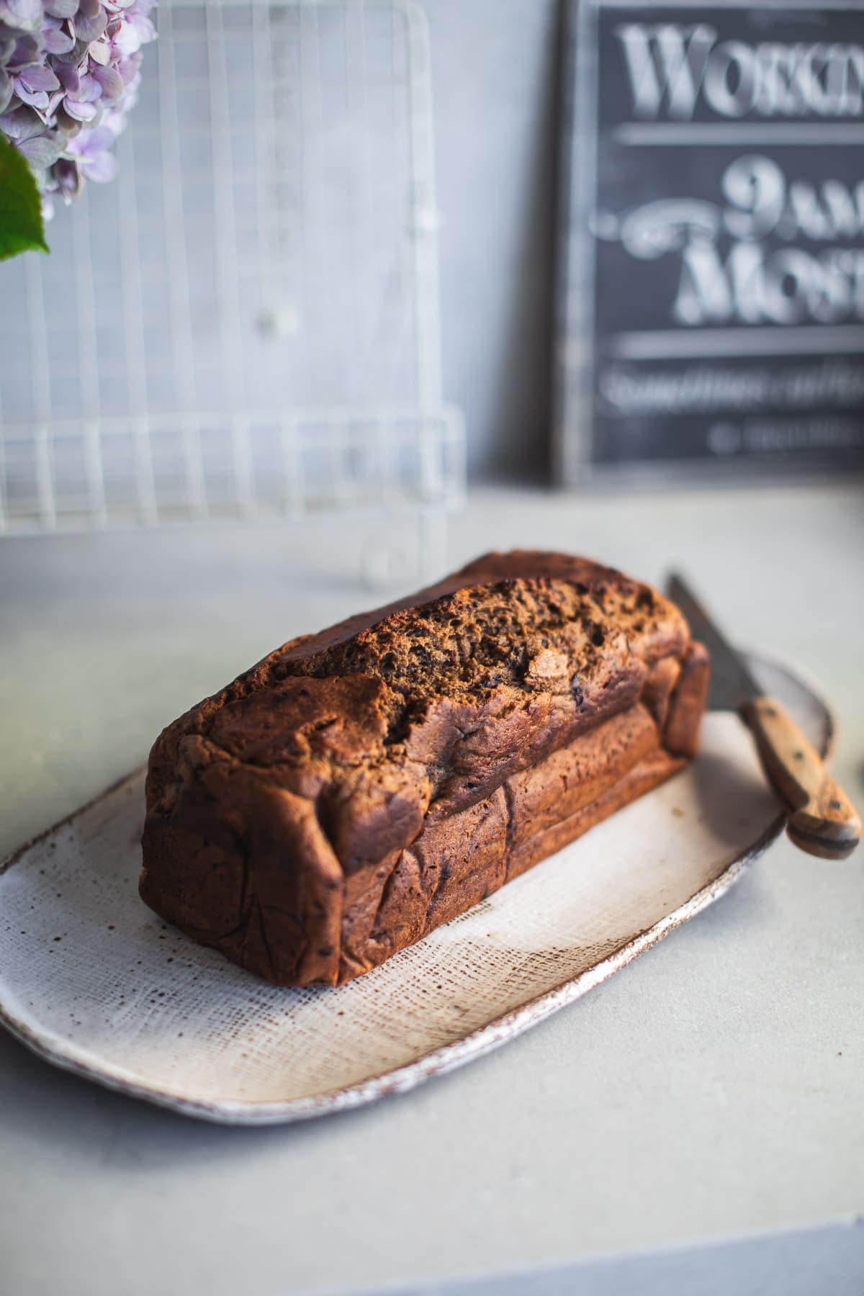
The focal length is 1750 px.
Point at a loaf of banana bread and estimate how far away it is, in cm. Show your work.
Location: (413, 761)
Endpoints: (145, 897), (685, 625)
Span in pixels = √((685 − 145)² + (897 − 625)²) = 605 px
Actual span ≈ 18.8 cm
Distance from the camera = focal length × actual span ÷ span in pixels = 1750 × 18.8 ÷ 605 = 54.4 cm
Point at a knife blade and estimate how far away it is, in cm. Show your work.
Location: (719, 651)
Endpoints: (672, 573), (742, 705)
Span in pixels = √((742 − 672)² + (705 − 573)²) = 149 px
Actual span ≈ 5.9 cm
Distance from the camera = focal length × actual span ÷ span in pixels = 1750 × 5.9 ÷ 149 = 69.3 cm
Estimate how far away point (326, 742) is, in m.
0.52
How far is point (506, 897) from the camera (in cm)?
57.4
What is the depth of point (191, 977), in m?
0.53
